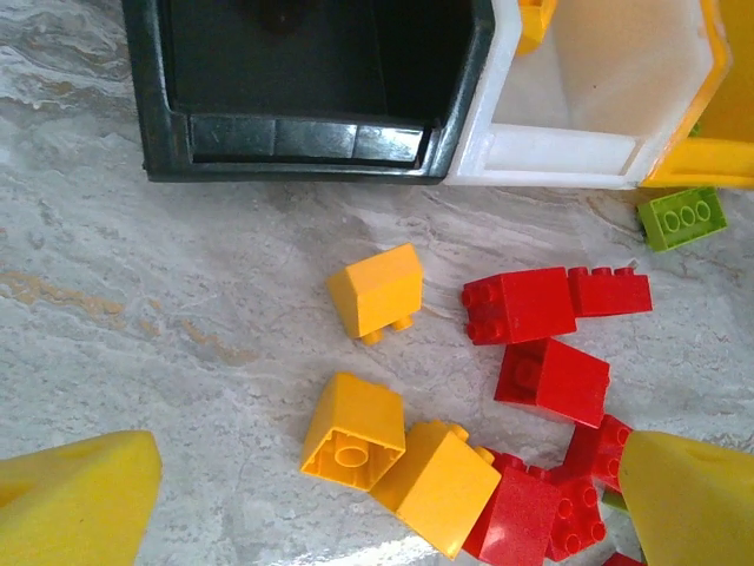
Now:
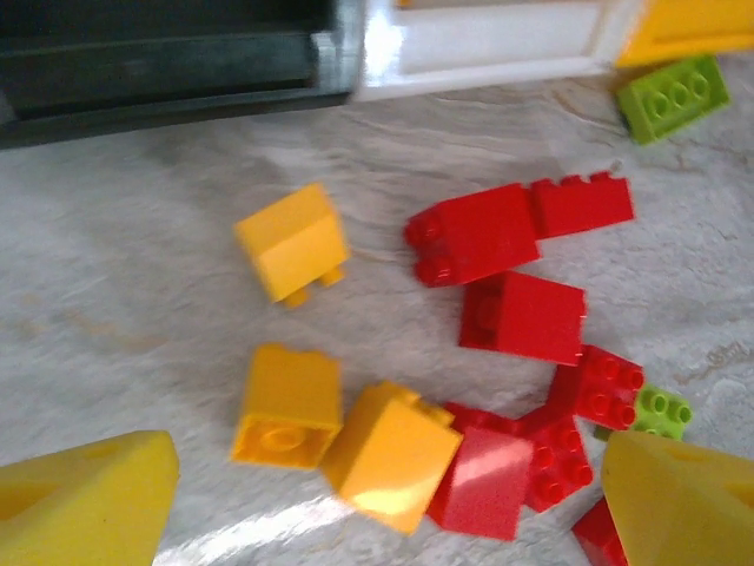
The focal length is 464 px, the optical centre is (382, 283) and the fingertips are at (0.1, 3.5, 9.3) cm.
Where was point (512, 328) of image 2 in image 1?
[549, 387]
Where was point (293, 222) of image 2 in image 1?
[390, 272]
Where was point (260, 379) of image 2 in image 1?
[343, 399]
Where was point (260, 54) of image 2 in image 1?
[383, 140]
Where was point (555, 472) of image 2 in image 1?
[573, 523]
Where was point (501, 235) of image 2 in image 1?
[546, 307]
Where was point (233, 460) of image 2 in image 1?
[301, 472]
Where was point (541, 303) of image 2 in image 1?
[574, 369]
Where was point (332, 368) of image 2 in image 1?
[398, 400]
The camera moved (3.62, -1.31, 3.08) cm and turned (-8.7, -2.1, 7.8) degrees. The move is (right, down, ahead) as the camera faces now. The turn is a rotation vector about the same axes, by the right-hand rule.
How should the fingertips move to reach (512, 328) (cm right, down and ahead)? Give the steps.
In image 1: (549, 387)
Lens distortion: small
Corrected for the turn = (549, 387) rotated by (8.7, 2.1, -7.8) degrees = (573, 292)
Parallax in x = 573 − 512 = 61 px
Pixels from centre = 573 − 382 = 191 px
Depth = (focal length × move right − pixels from centre × move ahead) ÷ parallax = (464 × 3.62 − 191 × 3.08) ÷ 61 = (1679.68 − 588.28) ÷ 61 = 1091.4 ÷ 61 = 17.9 cm
Right of the camera = (x − centre x) × depth ÷ focal length = (512 − 382) × 17.9 ÷ 464 = 5.0 cm
Down from the camera = (y − centre y) × depth ÷ focal length = (328 − 283) × 17.9 ÷ 464 = 1.7 cm
Offset = (right, down, depth) − fingertips = (5.0, 1.7, 17.9) − (0.1, 3.5, 9.3) = (4.9, -1.8, 8.6) cm
Is that point where the fingertips would close? no
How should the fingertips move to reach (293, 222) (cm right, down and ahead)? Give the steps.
In image 1: (390, 272)
Lens distortion: small
Corrected for the turn = (390, 272) rotated by (8.7, 2.1, -7.8) degrees = (401, 199)
Parallax in x = 401 − 293 = 108 px
Pixels from centre = 401 − 382 = 19 px
Depth = (focal length × move right − pixels from centre × move ahead) ÷ parallax = (464 × 3.62 − 19 × 3.08) ÷ 108 = (1679.68 − 58.52) ÷ 108 = 1621.16 ÷ 108 = 15.0 cm
Right of the camera = (x − centre x) × depth ÷ focal length = (293 − 382) × 15.0 ÷ 464 = -2.9 cm
Down from the camera = (y − centre y) × depth ÷ focal length = (222 − 283) × 15.0 ÷ 464 = -2.0 cm
Offset = (right, down, depth) − fingertips = (-2.9, -2.0, 15.0) − (0.1, 3.5, 9.3) = (-3.0, -5.5, 5.7) cm
Is that point where the fingertips would close? no
